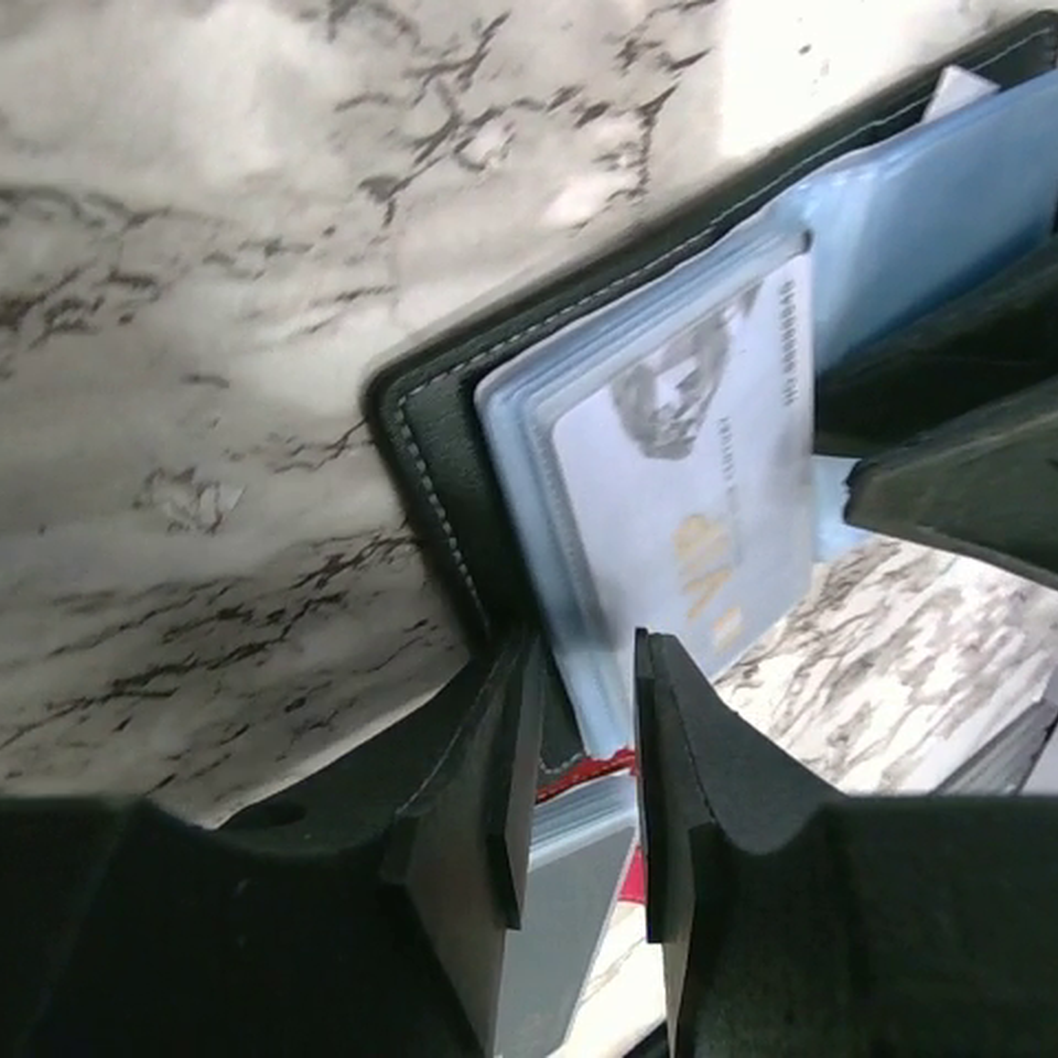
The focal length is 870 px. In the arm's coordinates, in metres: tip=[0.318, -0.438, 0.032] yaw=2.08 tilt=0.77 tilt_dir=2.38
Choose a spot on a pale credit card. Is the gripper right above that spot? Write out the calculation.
Pale credit card: pixel (688, 457)
Spot straight below the gripper: (577, 642)
Offset right in the image ≈ 0.023 m
Offset up in the image ≈ 0.029 m
Image right, in the arm's axes = (cos(yaw), sin(yaw)) = (cos(2.08), sin(2.08)) = (-0.487, 0.873)
Image up, in the arm's axes = (-sin(yaw), cos(yaw)) = (-0.873, -0.487)
Move = offset right × image right + offset up × image up = 0.023 × (-0.487, 0.873) + 0.029 × (-0.873, -0.487) = (-0.037, 0.006) m
New position = tip + move = (0.318, -0.438) + (-0.037, 0.006) = (0.281, -0.432) m
Length of the move = √((-0.037)² + 0.006²) = 0.037 m
Lined up (within 0.02 m)? 0.037 ≥ 0.02, so no
